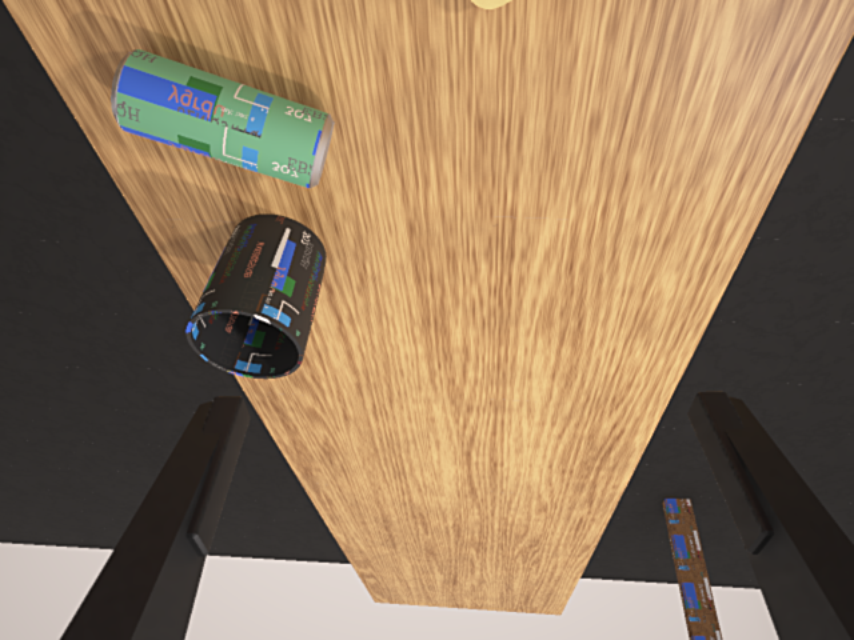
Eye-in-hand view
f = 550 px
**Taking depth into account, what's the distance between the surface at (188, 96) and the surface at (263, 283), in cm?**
14 centimeters

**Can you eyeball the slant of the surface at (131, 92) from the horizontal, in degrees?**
34°

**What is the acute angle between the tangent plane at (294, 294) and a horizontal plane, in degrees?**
89°

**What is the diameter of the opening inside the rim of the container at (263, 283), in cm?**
8 centimeters

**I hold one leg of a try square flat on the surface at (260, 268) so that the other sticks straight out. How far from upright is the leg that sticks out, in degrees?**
89°

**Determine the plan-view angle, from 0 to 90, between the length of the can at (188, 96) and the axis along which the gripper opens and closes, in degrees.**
20°

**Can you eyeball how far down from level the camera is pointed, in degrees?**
39°

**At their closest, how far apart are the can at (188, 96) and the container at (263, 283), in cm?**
7 centimeters

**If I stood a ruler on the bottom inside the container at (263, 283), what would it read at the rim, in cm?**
11 centimeters

